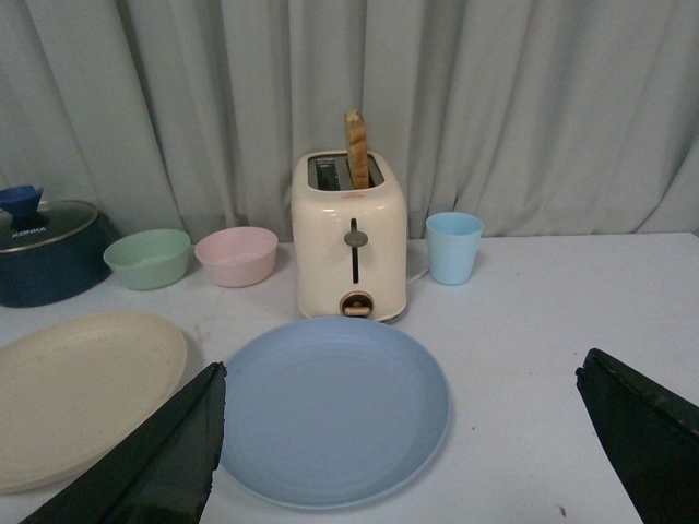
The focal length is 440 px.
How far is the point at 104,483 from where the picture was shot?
0.07 m

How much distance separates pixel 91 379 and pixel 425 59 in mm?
554

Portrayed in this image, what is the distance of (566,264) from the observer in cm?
65.1

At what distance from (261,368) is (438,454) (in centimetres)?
19.8

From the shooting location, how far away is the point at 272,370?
0.46m

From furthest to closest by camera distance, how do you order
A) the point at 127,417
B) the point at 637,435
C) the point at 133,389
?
1. the point at 133,389
2. the point at 127,417
3. the point at 637,435

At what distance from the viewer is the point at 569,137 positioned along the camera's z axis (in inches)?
24.41

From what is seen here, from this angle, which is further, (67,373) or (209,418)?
(67,373)

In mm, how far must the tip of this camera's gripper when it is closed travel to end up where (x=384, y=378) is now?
363

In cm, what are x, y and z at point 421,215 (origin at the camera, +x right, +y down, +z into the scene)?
(11.3, -8.2, 69.2)

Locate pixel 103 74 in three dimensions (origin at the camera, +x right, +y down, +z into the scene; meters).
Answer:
(-0.320, -0.250, 0.559)

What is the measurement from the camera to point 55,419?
0.42 metres

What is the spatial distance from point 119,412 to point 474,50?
0.58 m

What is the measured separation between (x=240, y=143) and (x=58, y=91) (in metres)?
0.25

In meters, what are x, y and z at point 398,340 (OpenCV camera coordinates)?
(0.052, 0.079, 0.475)

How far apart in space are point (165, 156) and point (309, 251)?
0.32 m

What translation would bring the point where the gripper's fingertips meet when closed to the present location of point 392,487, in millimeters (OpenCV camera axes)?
(25, 148, 235)

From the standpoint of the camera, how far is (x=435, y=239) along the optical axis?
1.916 feet

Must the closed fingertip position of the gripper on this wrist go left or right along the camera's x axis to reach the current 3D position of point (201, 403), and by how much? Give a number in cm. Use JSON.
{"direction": "left", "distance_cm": 3.8}

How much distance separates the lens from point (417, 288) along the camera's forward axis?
607mm

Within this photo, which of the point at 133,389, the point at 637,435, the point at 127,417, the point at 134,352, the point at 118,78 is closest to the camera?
the point at 637,435

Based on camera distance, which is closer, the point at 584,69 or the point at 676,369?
the point at 676,369

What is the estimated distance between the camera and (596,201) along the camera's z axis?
682 mm

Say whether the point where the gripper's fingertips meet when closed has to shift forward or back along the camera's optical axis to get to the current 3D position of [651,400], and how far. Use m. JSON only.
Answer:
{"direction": "back", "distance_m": 0.023}

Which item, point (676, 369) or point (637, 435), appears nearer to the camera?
point (637, 435)

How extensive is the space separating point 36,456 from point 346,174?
427 millimetres

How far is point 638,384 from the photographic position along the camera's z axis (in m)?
0.08
